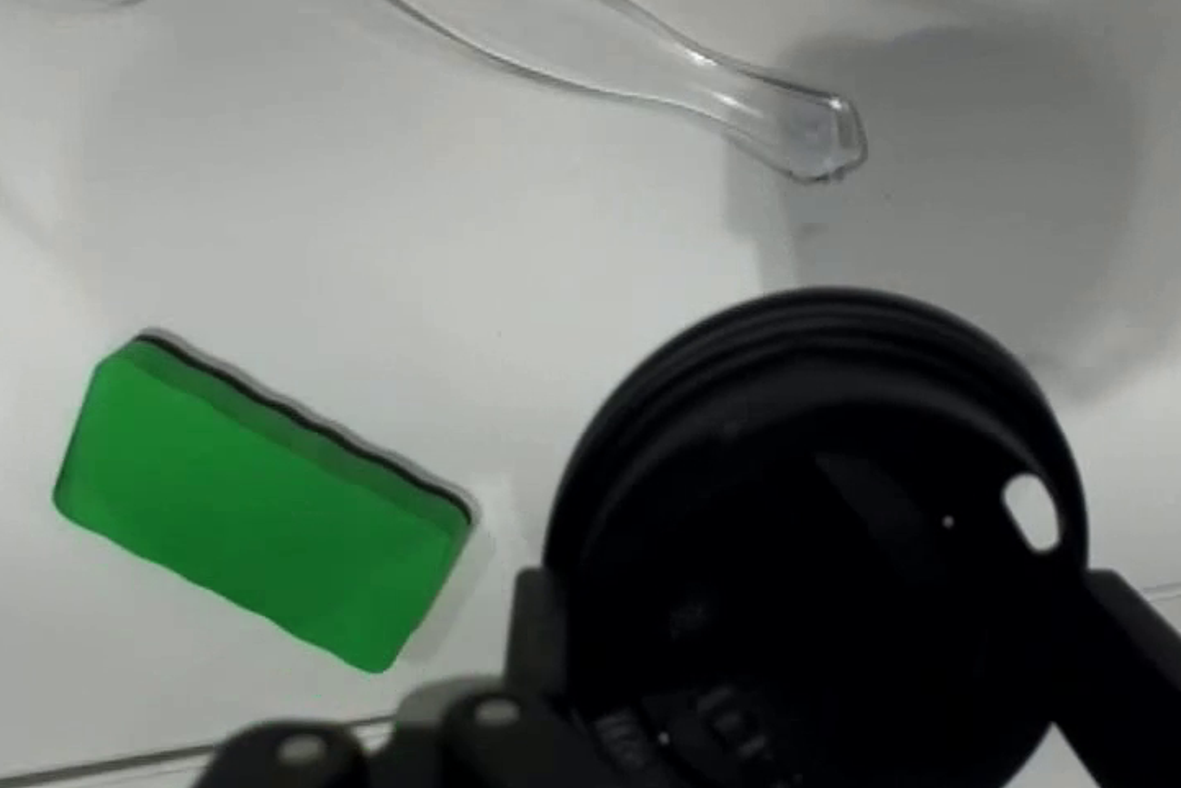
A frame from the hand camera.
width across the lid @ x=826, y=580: 77 millimeters.
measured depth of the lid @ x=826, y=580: 165 millimeters.
